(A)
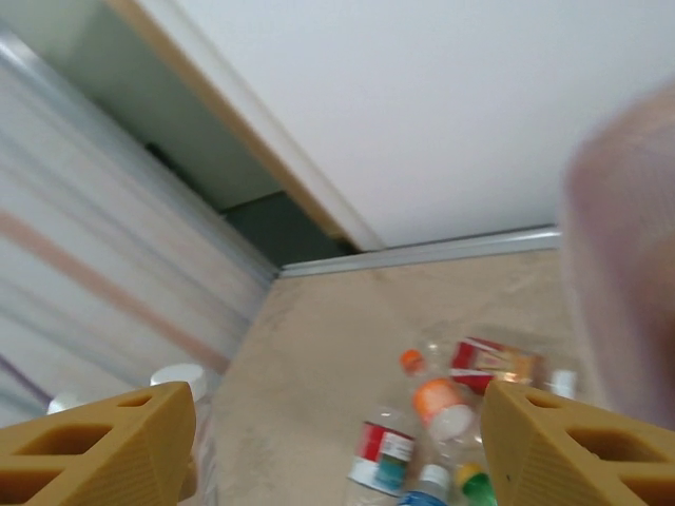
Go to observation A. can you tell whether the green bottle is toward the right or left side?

Right.

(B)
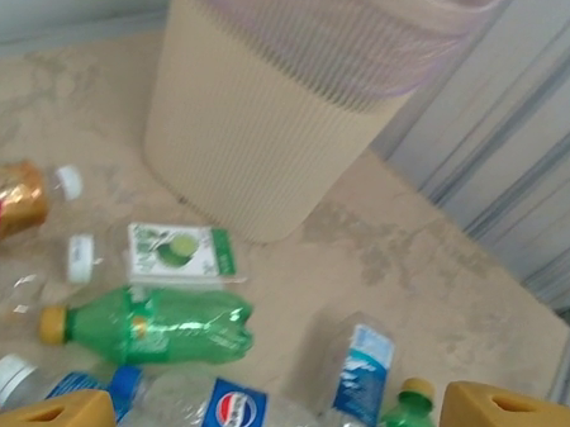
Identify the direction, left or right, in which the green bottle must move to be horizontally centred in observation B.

Right.

